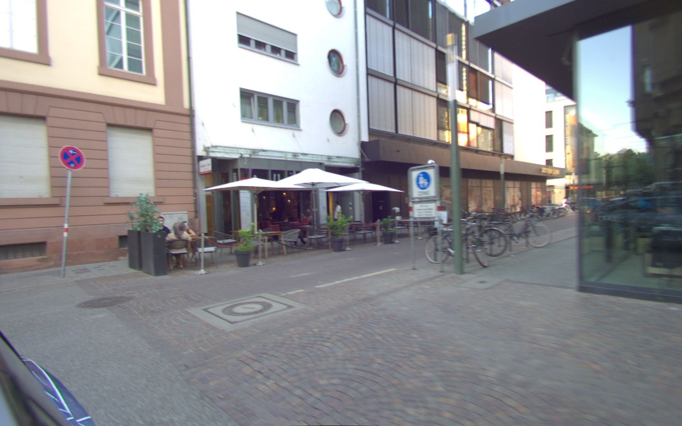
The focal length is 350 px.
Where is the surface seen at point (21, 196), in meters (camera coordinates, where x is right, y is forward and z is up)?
(-8.43, 9.50, 0.40)

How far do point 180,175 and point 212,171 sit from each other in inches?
54.8

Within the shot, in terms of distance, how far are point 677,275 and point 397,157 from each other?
13690mm

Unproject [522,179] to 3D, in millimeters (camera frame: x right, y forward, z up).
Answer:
(17884, 33989, 3012)

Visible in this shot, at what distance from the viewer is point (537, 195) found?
121 feet

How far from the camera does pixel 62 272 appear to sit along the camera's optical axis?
853 centimetres

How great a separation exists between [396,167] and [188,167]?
39.2 ft

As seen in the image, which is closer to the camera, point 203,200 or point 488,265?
point 488,265

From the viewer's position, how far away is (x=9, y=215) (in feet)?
30.2

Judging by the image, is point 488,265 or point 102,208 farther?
point 102,208

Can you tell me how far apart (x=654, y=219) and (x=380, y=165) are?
1181 centimetres

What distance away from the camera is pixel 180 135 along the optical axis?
1215 cm

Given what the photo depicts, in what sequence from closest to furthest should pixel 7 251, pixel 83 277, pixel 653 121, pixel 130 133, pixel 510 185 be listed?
pixel 653 121
pixel 83 277
pixel 7 251
pixel 130 133
pixel 510 185

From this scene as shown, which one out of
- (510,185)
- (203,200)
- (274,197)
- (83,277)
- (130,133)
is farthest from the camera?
(510,185)

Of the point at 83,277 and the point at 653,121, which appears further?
the point at 83,277

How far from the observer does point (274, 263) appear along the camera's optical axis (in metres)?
10.0

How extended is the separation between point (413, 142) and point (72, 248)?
17.9 m

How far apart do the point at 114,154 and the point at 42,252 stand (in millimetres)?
3318

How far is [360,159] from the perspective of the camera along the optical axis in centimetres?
1693

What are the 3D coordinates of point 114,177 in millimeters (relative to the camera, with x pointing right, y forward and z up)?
(-6872, 10991, 1041)

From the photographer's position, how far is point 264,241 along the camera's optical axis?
10418 millimetres

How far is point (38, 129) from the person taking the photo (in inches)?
384

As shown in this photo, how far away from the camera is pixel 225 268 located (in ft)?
30.7
